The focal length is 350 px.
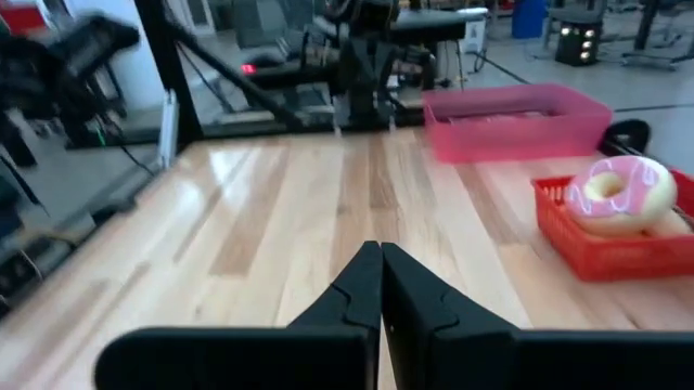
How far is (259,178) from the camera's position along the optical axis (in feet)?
1.875

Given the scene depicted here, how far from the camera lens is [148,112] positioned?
13.591ft

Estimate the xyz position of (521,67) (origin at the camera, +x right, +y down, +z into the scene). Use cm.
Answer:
(235.5, -176.5, 474.1)

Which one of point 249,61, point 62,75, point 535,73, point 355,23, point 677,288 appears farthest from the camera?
point 535,73

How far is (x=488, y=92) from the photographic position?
26.36 inches

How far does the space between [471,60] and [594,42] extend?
1601mm

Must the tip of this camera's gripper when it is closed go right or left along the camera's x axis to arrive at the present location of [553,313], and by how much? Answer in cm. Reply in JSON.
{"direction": "right", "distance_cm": 16.6}

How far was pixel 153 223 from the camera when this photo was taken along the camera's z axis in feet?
1.579

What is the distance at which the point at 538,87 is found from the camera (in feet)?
2.172

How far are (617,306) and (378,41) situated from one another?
0.410m

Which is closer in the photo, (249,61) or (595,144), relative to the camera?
(595,144)

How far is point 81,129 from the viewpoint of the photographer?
73.3cm

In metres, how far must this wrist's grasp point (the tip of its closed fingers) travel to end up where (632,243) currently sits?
0.289

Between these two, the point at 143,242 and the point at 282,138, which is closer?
the point at 143,242

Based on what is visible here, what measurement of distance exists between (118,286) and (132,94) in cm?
459.9

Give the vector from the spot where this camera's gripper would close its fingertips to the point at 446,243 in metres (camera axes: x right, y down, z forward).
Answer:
(0.099, 0.032, 0.282)

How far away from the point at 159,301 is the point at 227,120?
536 millimetres

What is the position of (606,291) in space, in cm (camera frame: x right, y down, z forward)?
(23.2, 8.4, 31.2)

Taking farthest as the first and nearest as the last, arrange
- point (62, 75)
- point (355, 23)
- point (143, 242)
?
point (62, 75) > point (355, 23) > point (143, 242)

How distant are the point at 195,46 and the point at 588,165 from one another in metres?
0.683

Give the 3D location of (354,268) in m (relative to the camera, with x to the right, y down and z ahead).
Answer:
(0.002, 0.017, 0.085)

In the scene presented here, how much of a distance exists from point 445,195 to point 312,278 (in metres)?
0.220

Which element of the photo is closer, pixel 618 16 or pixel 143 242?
pixel 143 242

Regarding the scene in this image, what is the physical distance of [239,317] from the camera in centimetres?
32.6

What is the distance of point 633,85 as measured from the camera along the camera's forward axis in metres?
3.658

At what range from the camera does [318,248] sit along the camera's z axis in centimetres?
40.3

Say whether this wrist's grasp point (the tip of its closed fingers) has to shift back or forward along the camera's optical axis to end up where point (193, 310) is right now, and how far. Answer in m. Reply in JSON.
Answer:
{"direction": "forward", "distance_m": 0.230}
